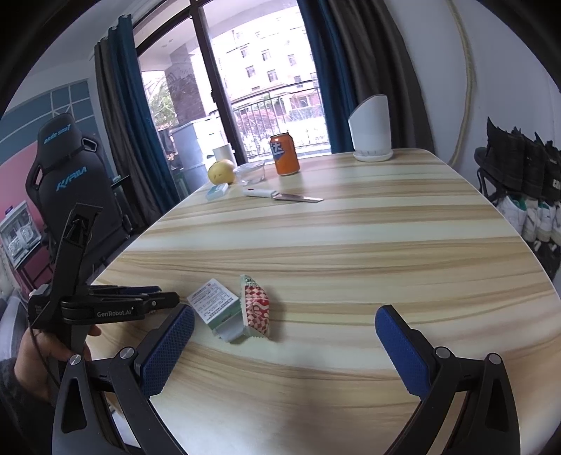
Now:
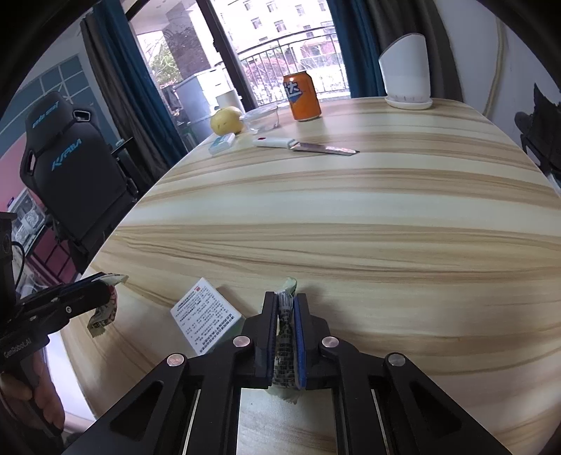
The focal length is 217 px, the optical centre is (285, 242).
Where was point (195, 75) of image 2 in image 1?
[192, 123]
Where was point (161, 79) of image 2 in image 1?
[157, 121]
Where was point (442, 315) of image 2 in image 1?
[372, 293]
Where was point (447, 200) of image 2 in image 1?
[385, 226]
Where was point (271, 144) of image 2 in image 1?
[258, 194]
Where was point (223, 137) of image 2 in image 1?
[218, 186]
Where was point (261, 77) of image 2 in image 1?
[251, 128]
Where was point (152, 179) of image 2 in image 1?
[143, 220]
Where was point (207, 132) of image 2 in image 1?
[198, 179]
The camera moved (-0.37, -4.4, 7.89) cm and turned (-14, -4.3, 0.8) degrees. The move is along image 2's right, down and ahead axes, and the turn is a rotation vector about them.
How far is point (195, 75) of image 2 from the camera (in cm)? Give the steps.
Match in image 1: (192, 123)
Lens distortion: too large to triangulate
Estimated depth ~ 139.7 cm
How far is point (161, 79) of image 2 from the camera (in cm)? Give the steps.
Match in image 1: (157, 121)
Lens distortion: too large to triangulate
Estimated depth ~ 129.5 cm
